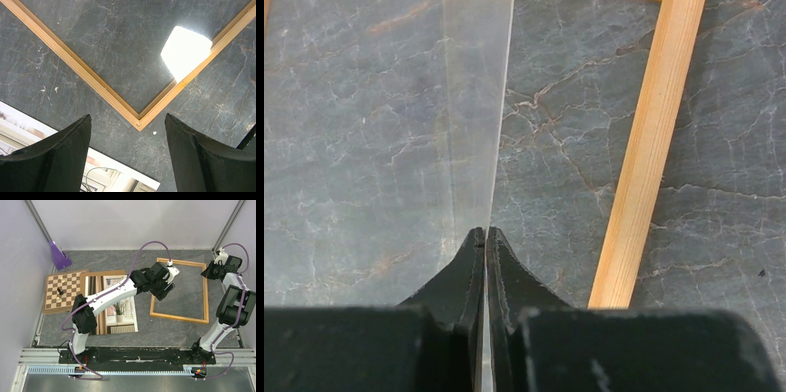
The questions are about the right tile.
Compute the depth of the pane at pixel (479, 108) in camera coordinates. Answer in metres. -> ~0.249m.
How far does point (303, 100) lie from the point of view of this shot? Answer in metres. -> ~0.285m.
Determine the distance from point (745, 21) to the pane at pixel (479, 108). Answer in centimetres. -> ~15.3cm.
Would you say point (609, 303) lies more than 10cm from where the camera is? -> Yes.
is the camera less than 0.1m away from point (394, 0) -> No.
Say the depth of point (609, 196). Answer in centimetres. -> ~23.0cm.
